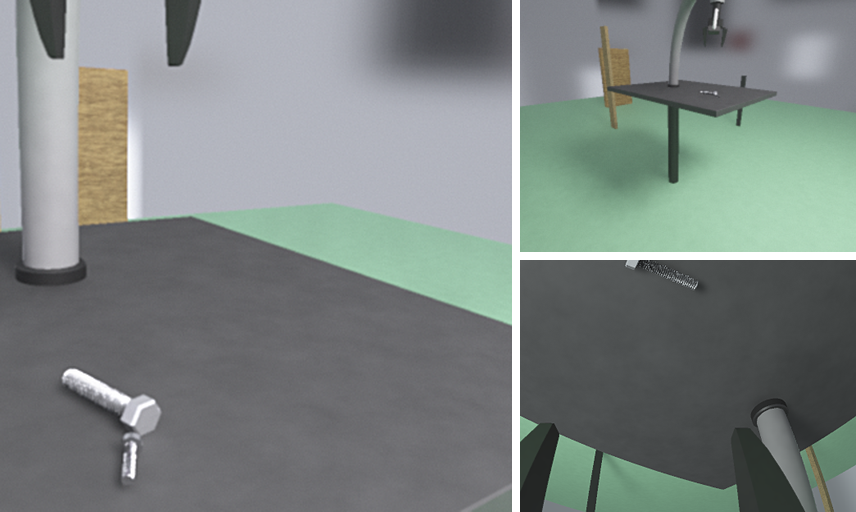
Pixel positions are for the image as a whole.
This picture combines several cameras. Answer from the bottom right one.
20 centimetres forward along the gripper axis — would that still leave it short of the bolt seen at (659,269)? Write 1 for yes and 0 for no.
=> 1
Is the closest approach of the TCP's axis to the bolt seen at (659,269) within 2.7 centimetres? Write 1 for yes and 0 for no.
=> 1
